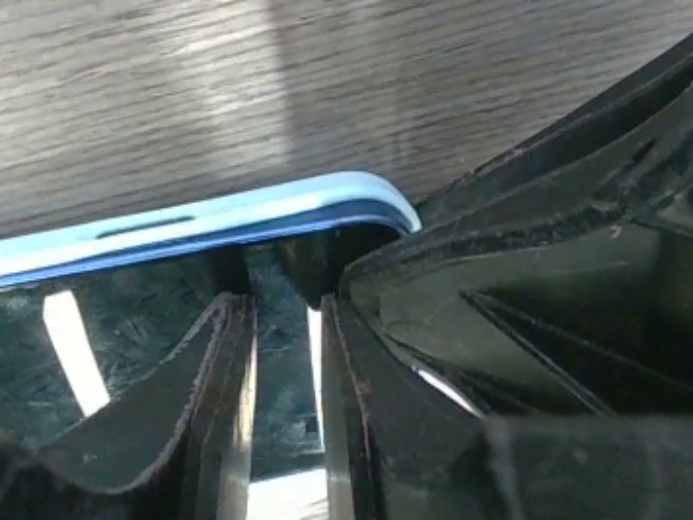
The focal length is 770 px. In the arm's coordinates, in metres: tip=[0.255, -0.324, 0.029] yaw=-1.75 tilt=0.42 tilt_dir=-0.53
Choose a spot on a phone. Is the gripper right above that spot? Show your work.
Phone: pixel (8, 335)
Going straight down, the gripper lands at: (281, 295)
Error right in the image ≈ -0.054 m
Error up in the image ≈ -0.006 m
Image right, in the arm's axes = (cos(yaw), sin(yaw)) = (cos(-1.75), sin(-1.75)) = (-0.178, -0.984)
Image up, in the arm's axes = (-sin(yaw), cos(yaw)) = (0.984, -0.178)
Move = error right * image right + error up * image up = -0.054 * (-0.178, -0.984) + (-0.006) * (0.984, -0.178) = (0.004, 0.054) m
Goal = tip + move = (0.255, -0.324) + (0.004, 0.054) = (0.259, -0.270) m
Length of the move = sqrt(0.004^2 + 0.054^2) = 0.054 m
Lined up (within 0.02 m)? 0.054 >= 0.02, so no
